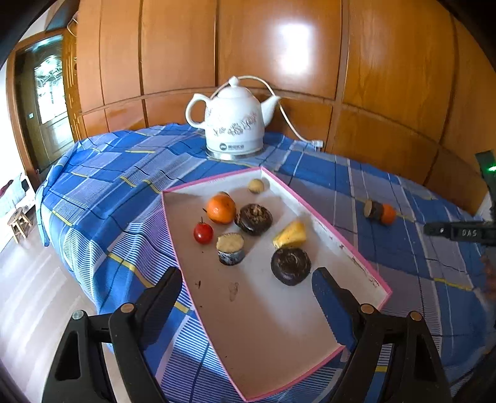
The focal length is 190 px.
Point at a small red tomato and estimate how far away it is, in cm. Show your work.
Location: (203, 233)
Edges: (198, 243), (208, 224)
Apparent size = √((208 - 198)² + (243 - 224)²) = 21 px
Physical size ≈ 2.6 cm
Depth = focal length × physical size / apparent size = 190 × 2.6 / 21 = 23.5 cm
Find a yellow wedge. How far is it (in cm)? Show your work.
Location: (290, 235)
Edges: (283, 229), (300, 246)
Apparent size = √((300 - 283)² + (246 - 229)²) = 24 px
Physical size ≈ 3.0 cm
Depth = focal length × physical size / apparent size = 190 × 3.0 / 24 = 23.8 cm
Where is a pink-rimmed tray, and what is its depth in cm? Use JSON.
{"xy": [314, 226], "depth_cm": 25.7}
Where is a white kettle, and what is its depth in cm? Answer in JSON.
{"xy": [233, 124], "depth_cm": 38.1}
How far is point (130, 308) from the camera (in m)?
0.066
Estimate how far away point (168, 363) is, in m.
0.139
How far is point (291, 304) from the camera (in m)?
0.181
